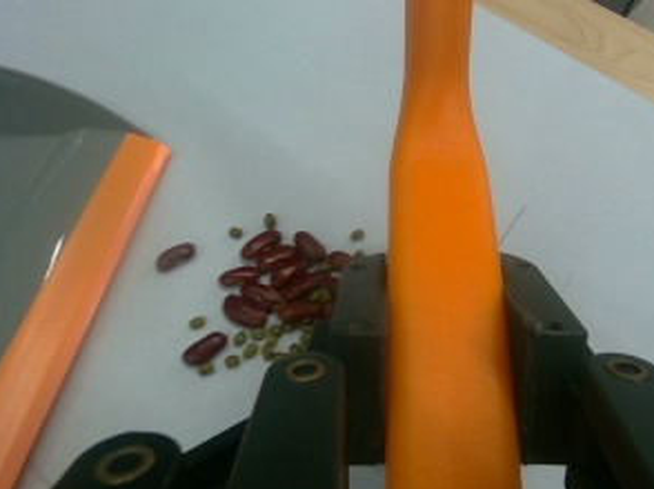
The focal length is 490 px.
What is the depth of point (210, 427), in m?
0.15
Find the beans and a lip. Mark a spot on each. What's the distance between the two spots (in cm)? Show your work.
Beans: at (268, 296), depth ≈ 17.3 cm
Lip: at (58, 323), depth ≈ 15.7 cm
Gap in the image plane ≈ 6.5 cm
Depth gap = 17.3 - 15.7 = 1.6 cm
Distance = sqrt(gap in the image plane^2 + depth gap^2) = sqrt(6.5^2 + 1.6^2) = 6.7 cm
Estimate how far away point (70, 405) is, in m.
0.15
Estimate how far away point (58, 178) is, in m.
0.19
